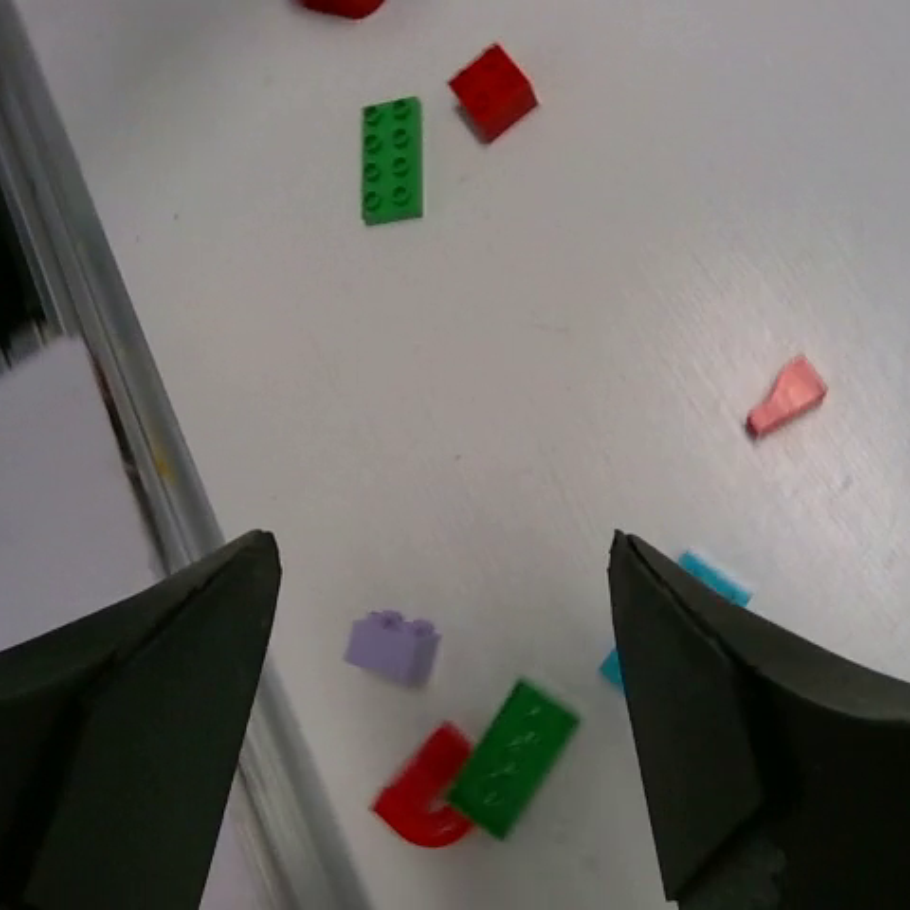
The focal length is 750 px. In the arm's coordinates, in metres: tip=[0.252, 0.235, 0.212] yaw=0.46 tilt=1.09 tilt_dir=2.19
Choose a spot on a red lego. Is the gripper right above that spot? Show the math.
Red lego: pixel (493, 90)
Where the gripper would land: (586, 577)
Error right in the image ≈ -0.036 m
Error up in the image ≈ 0.236 m
Image right, in the arm's axes = (cos(yaw), sin(yaw)) = (cos(0.46), sin(0.46)) = (0.896, 0.444)
Image up, in the arm's axes = (-sin(yaw), cos(yaw)) = (-0.444, 0.896)
Move = error right × image right + error up × image up = -0.036 × (0.896, 0.444) + 0.236 × (-0.444, 0.896) = (-0.137, 0.195) m
Goal = tip + move = (0.252, 0.235) + (-0.137, 0.195) = (0.115, 0.430) m
Distance to move = √((-0.137)² + 0.195²) = 0.238 m
Lined up (within 0.02 m)? 0.238 ≥ 0.02, so no
